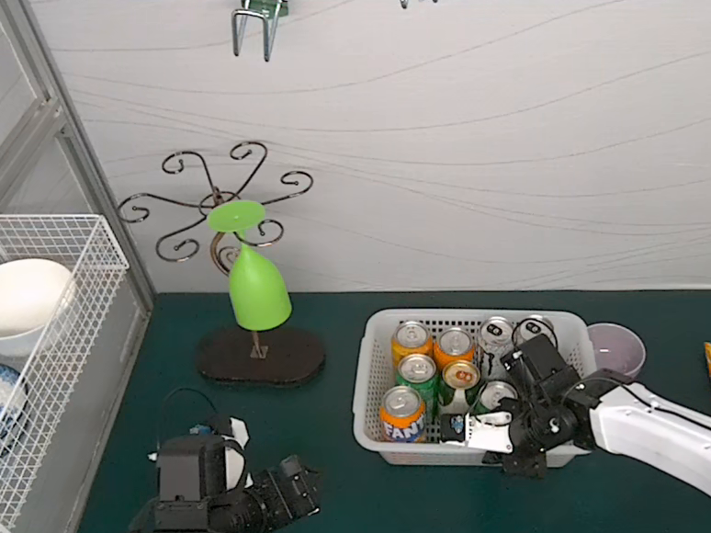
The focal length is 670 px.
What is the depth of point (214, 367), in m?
1.12
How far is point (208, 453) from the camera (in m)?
0.65
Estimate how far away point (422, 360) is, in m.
1.00
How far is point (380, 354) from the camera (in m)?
1.08
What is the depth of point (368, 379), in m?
1.01
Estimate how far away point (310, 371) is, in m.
1.11
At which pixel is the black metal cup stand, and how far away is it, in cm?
(266, 357), 113.8 cm
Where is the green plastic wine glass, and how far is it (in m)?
(260, 301), 0.955 m
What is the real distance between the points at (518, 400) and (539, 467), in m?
0.11
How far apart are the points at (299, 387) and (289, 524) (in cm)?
40.8
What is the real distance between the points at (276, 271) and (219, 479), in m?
0.39
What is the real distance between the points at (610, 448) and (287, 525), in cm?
35.6
